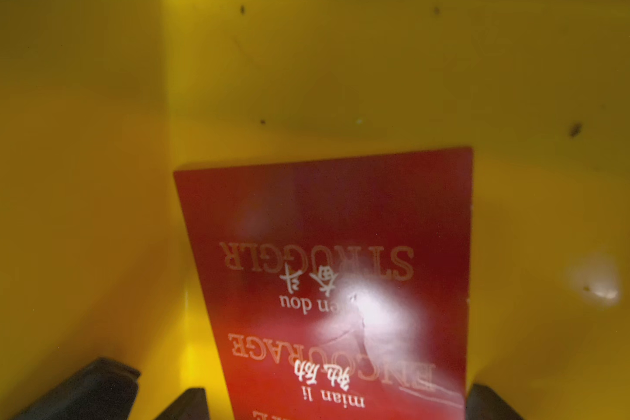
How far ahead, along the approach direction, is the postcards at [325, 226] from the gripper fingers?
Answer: 1.2 cm
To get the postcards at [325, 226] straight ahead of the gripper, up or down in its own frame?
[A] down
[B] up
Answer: B
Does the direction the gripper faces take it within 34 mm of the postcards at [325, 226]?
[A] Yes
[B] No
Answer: B
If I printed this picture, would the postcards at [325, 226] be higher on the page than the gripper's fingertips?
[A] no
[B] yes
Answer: B
